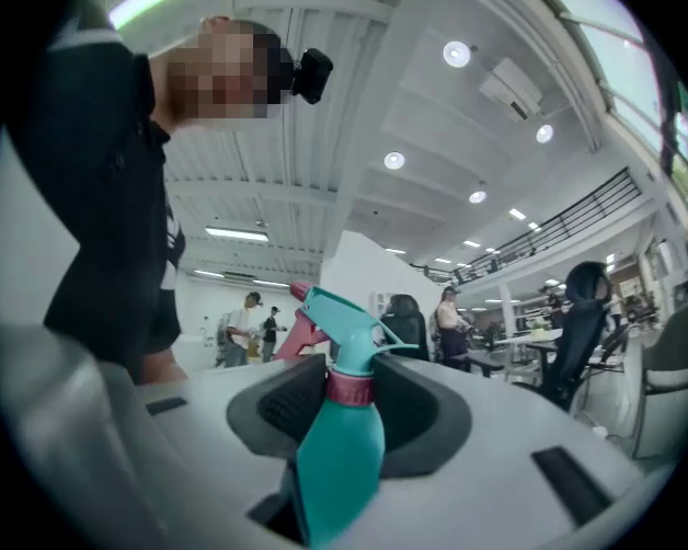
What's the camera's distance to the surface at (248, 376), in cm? 6.1 cm
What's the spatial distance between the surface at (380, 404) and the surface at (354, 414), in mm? 17 mm
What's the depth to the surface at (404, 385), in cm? 6.8 cm
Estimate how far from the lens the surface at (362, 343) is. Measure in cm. 9.9 cm
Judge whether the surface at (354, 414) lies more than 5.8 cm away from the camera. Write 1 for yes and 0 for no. 1
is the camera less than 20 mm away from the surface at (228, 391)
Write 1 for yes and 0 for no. 0
